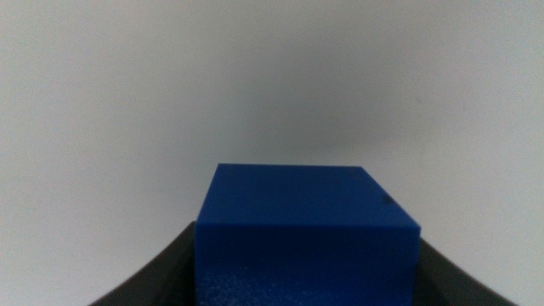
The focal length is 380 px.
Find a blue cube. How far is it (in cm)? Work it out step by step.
Position in the image: (307, 236)
Opposite edges: (195, 235), (419, 235)
Apparent span = 419 − 195 = 224 px
True span ≈ 5.6 cm
Distance from the camera = focal length × true span / apparent span = 380 × 5.6 / 224 = 9.5 cm
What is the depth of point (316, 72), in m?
0.200
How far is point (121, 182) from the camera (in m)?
0.199
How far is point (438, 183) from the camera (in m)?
0.219
